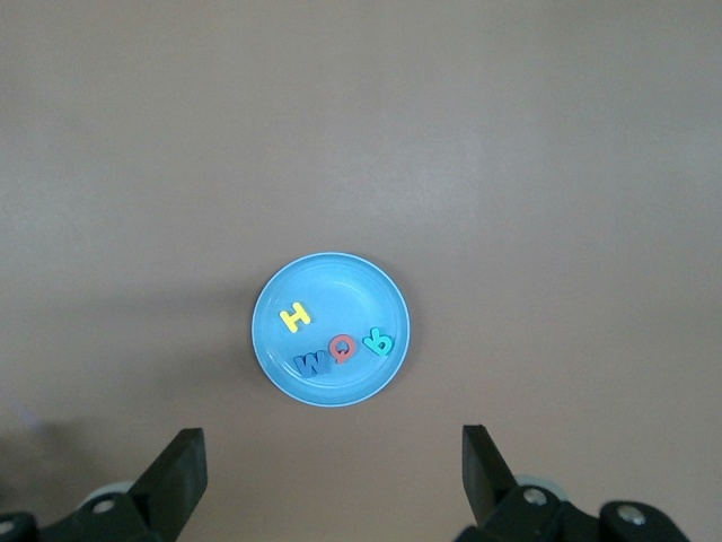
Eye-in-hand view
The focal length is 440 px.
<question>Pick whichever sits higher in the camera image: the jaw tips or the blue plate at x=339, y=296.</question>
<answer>The blue plate at x=339, y=296.</answer>
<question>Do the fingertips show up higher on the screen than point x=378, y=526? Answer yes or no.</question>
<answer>Yes.</answer>
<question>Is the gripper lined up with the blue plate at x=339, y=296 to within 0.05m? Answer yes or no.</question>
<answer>Yes.</answer>
